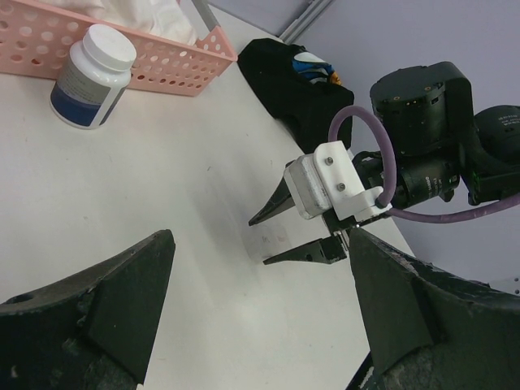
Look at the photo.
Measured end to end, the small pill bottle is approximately 9 centimetres.
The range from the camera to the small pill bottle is 26 centimetres.
